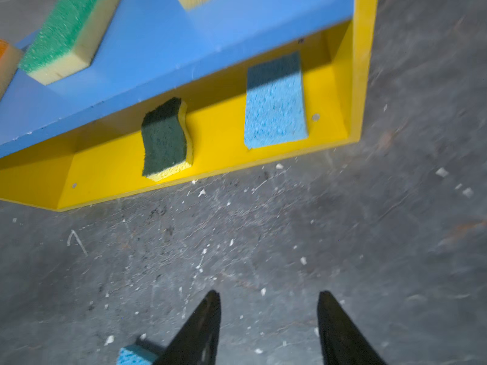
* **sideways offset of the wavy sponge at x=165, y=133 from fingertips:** Left 0.15 m
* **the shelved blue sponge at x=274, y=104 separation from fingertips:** 0.21 m
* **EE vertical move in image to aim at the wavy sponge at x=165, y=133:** Up
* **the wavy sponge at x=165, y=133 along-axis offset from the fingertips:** 0.22 m
